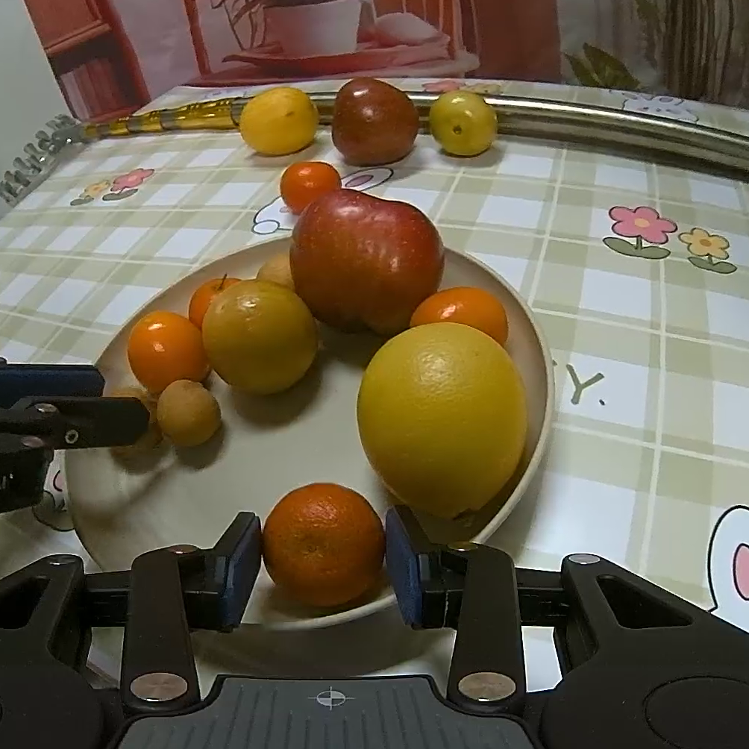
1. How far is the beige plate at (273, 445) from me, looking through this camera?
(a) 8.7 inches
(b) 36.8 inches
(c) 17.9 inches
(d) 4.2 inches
(a) 8.7 inches
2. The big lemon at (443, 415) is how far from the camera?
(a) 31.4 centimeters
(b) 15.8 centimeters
(b) 15.8 centimeters
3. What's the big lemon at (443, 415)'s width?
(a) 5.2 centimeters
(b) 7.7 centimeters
(a) 5.2 centimeters
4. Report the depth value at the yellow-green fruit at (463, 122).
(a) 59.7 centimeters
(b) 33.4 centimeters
(b) 33.4 centimeters
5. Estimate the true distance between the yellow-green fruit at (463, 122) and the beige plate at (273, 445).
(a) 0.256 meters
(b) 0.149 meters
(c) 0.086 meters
(a) 0.256 meters
